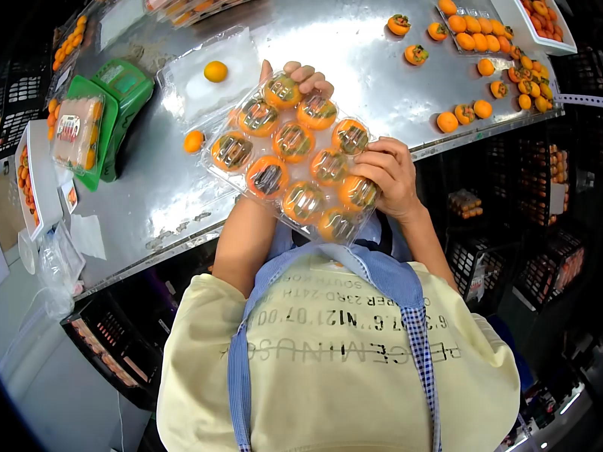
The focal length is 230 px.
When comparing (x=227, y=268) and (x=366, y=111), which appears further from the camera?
(x=366, y=111)

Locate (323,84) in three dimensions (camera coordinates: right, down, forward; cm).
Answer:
(2.5, -18.0, 25.6)

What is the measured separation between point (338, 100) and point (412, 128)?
17.1 cm

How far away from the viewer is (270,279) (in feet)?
0.725

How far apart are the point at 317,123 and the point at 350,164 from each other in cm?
6.8

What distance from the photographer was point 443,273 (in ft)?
1.083

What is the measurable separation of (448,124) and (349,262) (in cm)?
37.9

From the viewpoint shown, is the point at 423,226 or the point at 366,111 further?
the point at 366,111

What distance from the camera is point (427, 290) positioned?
0.708ft

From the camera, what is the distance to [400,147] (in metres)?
0.262

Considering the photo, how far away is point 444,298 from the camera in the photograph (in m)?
0.228

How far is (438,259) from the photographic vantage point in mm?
327

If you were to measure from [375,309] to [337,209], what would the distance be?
132mm

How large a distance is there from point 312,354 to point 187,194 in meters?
0.454

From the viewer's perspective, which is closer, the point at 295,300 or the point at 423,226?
the point at 295,300

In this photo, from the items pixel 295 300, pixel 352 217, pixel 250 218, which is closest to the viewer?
pixel 295 300

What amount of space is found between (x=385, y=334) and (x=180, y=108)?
0.561 m

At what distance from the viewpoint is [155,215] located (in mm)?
503

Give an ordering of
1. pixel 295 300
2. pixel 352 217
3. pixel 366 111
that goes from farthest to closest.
1. pixel 366 111
2. pixel 352 217
3. pixel 295 300

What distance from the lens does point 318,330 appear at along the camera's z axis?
0.180 m

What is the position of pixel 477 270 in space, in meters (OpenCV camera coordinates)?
(1.011, 0.264, 1.038)

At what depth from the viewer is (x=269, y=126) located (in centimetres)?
25.3

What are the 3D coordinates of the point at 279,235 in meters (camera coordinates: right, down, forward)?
(-0.037, 0.017, 0.393)
